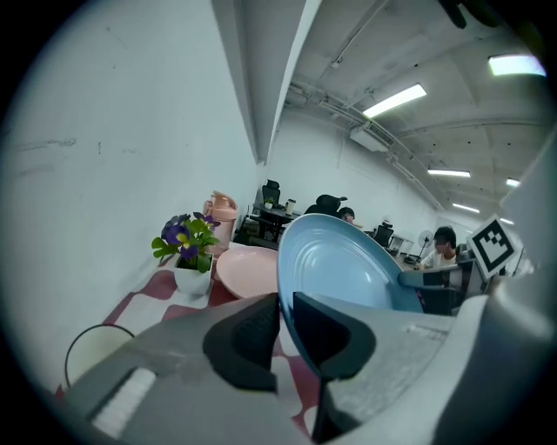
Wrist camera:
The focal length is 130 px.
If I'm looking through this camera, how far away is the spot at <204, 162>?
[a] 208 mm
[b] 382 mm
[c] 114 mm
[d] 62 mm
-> [b] 382 mm
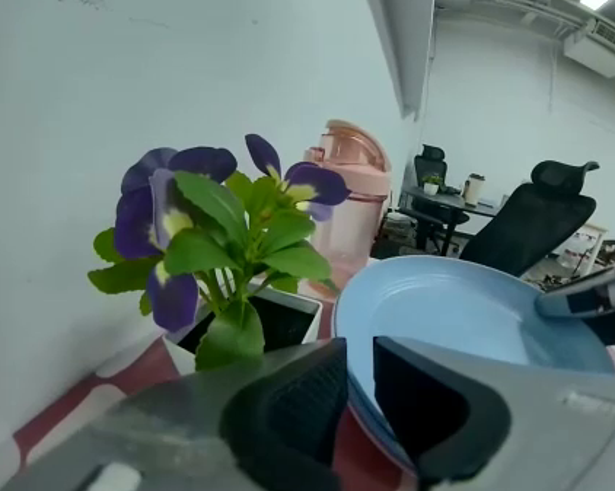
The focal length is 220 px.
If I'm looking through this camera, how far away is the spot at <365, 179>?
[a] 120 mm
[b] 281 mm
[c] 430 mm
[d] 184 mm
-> [d] 184 mm
